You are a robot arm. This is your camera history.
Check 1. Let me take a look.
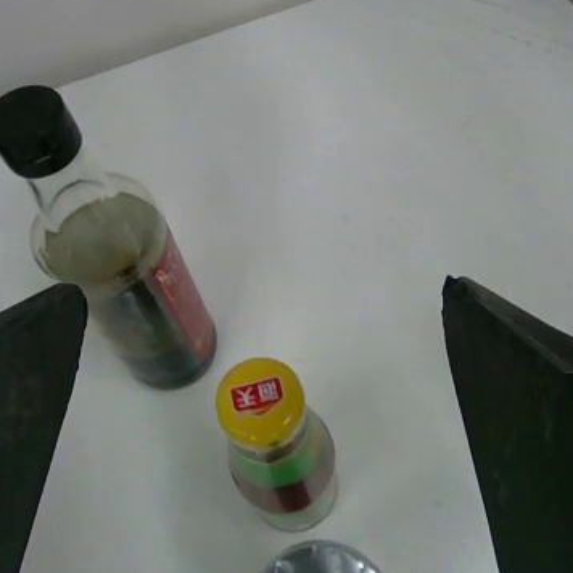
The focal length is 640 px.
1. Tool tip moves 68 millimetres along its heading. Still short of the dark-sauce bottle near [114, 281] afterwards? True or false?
true
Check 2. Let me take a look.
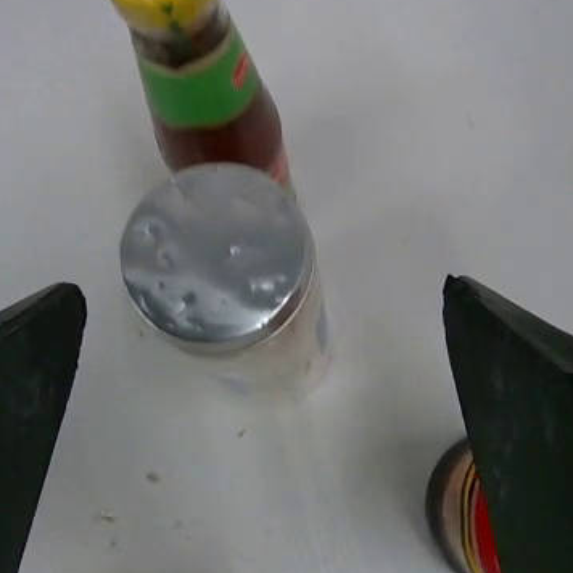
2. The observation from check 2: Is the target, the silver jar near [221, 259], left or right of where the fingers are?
left
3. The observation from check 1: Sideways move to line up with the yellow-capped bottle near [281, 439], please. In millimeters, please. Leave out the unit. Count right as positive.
+4
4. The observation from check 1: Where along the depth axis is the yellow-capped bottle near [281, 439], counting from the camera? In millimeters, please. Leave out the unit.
228
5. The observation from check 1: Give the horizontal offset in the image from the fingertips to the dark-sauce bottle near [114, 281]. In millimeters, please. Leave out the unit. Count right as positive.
-74
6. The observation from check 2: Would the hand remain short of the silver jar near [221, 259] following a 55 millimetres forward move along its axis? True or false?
false
